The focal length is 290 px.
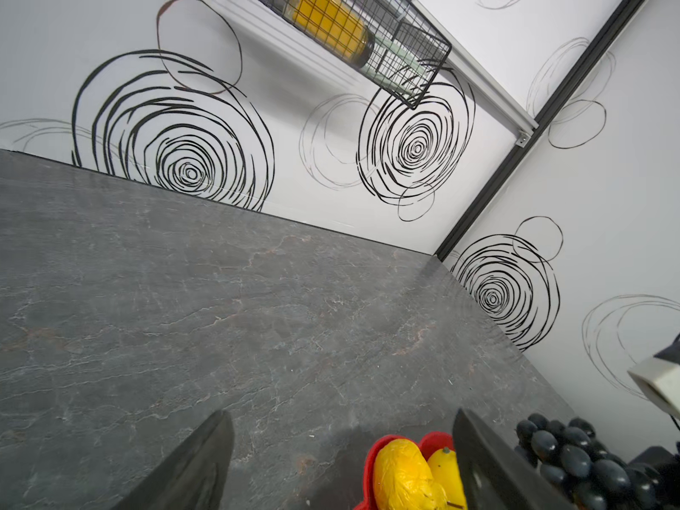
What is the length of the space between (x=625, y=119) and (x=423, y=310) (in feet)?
2.04

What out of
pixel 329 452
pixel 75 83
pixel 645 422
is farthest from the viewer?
pixel 645 422

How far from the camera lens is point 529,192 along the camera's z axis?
0.79 metres

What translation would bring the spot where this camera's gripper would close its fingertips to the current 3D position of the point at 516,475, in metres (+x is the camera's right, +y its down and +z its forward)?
(0.039, -0.006, -0.030)

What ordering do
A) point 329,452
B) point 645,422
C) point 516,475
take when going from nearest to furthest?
point 516,475
point 329,452
point 645,422

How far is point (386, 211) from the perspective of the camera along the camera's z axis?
2.547ft

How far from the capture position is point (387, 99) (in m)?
0.61

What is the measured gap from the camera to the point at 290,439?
279mm

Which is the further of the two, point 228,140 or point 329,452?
point 228,140

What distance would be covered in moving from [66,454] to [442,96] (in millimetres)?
772

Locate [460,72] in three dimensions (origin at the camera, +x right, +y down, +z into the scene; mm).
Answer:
(265, -371, 623)

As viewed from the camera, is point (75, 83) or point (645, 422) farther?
point (645, 422)

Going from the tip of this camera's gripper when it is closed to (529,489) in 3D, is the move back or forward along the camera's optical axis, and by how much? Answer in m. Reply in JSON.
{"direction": "back", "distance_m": 0.034}

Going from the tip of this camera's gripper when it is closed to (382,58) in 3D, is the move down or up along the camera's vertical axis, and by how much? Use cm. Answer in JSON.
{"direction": "up", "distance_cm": 29.1}

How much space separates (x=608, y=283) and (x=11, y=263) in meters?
0.98

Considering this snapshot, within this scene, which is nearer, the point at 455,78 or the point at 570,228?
the point at 455,78

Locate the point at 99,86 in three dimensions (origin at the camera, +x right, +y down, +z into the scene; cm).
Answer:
(-35.7, -23.4, 43.3)

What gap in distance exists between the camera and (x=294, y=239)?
0.57 m

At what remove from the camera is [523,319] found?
74.7cm

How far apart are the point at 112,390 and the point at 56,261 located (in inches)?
6.32

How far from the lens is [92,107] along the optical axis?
0.44 metres

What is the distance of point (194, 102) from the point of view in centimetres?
48.9

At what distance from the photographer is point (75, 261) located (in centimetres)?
31.6

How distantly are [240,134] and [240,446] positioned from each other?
48.0cm

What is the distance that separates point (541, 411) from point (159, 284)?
67.1 cm

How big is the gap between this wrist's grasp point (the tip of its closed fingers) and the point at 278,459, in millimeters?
217

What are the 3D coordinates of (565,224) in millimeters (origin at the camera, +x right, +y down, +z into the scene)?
(566, -71, 705)
